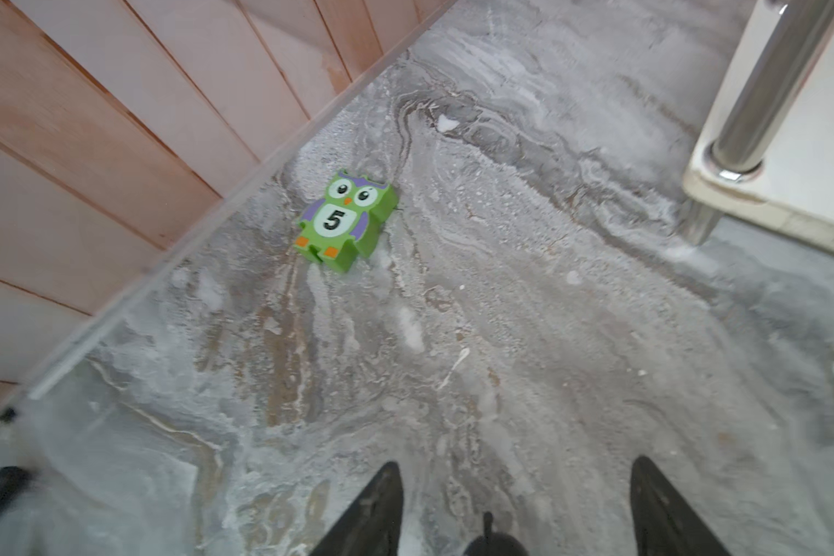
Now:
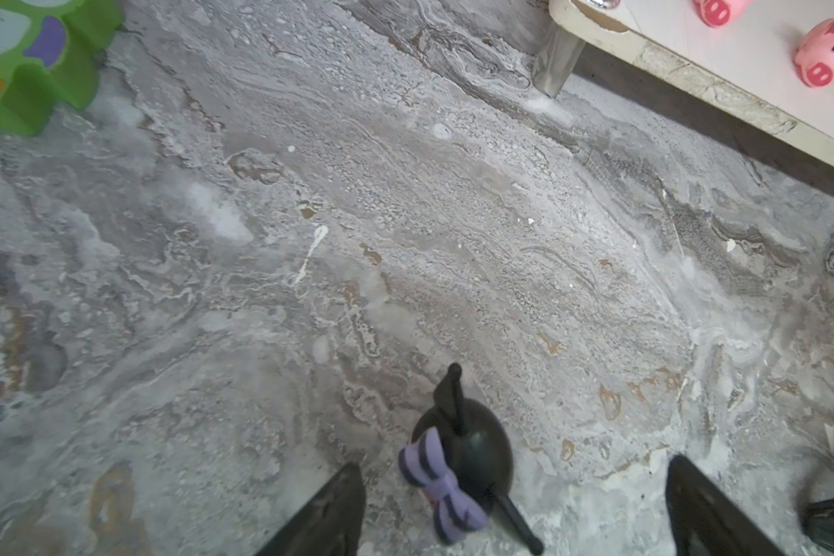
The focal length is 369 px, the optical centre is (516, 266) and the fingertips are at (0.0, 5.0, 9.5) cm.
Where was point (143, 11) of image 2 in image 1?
[407, 196]
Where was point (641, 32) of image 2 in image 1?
[785, 204]
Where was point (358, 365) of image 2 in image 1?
[461, 466]
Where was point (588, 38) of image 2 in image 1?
[720, 208]
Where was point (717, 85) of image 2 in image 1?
out of view
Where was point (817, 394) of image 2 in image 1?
out of view
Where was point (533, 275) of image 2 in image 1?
[631, 430]
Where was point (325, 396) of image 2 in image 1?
[435, 483]
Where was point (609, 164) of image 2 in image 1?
[757, 322]
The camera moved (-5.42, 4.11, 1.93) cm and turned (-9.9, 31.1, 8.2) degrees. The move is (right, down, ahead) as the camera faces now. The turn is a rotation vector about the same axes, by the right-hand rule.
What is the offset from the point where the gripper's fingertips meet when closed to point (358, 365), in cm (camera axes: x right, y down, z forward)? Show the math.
In image 1: (461, 466)
Lens distortion: small
Corrected for the turn = (461, 466) rotated by (9.9, -31.1, -8.2) degrees = (263, 447)
Disparity in x = 263 − 358 = -95 px
Pixels from centre = 263 − 516 = -253 px
Depth = (focal length × move right − pixels from centre × move ahead) / disparity = (369 × (-5.42) − (-253) × 1.93) / (-95) = (-1999.98 − (-488.29)) / (-95) = -1511.69 / (-95) = 15.9 cm
Right of the camera ≈ -6.8 cm
Down from the camera ≈ 4.0 cm
Offset = (right, down, depth) − fingertips = (-6.8, 4.0, 15.9) − (0.0, 5.0, 9.5) = (-6.8, -1.0, 6.4) cm
Is that point where the fingertips would close? no
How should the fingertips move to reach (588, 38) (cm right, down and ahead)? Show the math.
In image 1: (720, 208)
Lens distortion: small, but non-square pixels can throw off triangulation
Estimated depth ≈ 20.5 cm
Right of the camera ≈ 4.0 cm
Down from the camera ≈ -11.9 cm
Offset = (right, down, depth) − fingertips = (4.0, -11.9, 20.5) − (0.0, 5.0, 9.5) = (4.0, -16.9, 11.0) cm
Is that point where the fingertips would close? no
